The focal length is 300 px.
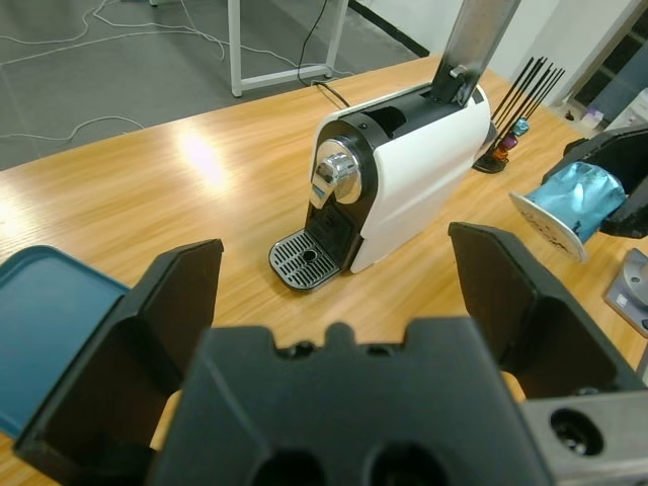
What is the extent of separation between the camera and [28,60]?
5.452 ft

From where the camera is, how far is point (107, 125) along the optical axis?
4.935 feet

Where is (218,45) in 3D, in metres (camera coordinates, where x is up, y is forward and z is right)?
(1.526, 2.093, -0.790)

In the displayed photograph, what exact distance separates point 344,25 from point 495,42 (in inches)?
119.30

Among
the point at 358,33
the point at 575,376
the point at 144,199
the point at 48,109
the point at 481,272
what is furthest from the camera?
the point at 358,33

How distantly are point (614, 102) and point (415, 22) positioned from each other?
5.501 feet

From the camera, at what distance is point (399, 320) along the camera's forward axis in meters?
0.419

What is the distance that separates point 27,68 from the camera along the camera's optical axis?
162.4cm

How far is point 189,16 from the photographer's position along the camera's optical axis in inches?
87.79

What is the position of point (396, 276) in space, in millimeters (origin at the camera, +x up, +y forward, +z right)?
(-22, 456, 100)

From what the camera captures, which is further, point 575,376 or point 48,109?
point 48,109

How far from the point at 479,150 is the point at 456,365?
0.402 metres

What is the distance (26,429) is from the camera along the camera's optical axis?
0.052 m

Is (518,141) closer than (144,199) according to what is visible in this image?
No

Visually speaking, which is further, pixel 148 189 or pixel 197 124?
pixel 197 124

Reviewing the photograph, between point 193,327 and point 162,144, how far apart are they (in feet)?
1.691

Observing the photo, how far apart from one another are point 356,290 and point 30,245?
42.4 cm

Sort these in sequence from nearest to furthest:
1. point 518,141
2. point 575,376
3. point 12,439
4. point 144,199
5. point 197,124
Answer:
point 575,376
point 12,439
point 144,199
point 197,124
point 518,141

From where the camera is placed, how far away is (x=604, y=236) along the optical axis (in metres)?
0.603

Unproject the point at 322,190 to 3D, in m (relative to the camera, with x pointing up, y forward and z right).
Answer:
(0.071, 0.297, -0.008)

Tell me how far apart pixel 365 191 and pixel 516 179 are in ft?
1.703

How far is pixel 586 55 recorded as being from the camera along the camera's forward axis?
6.405 ft

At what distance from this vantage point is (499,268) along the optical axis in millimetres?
89
